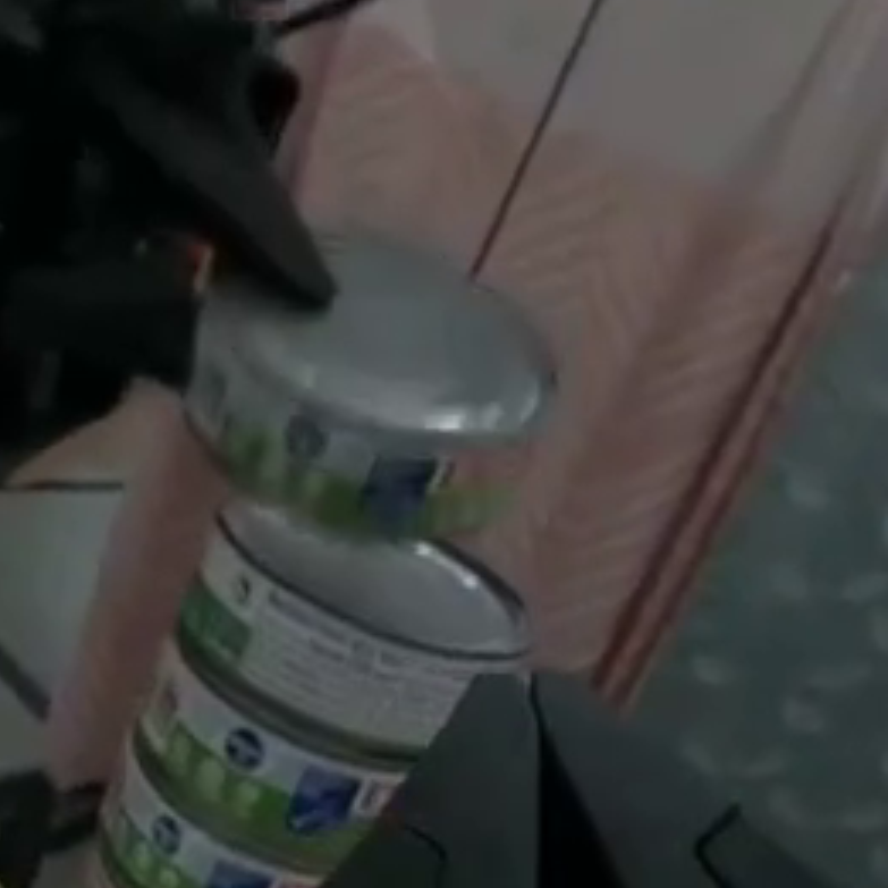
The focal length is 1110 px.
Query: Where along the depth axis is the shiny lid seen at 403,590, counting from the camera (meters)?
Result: It's 0.251 meters away.
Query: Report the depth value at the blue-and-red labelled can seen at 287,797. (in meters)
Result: Looks like 0.248 meters.
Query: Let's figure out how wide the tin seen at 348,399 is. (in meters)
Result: It's about 0.070 meters across.
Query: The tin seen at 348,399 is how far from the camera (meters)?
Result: 0.225 meters from the camera.
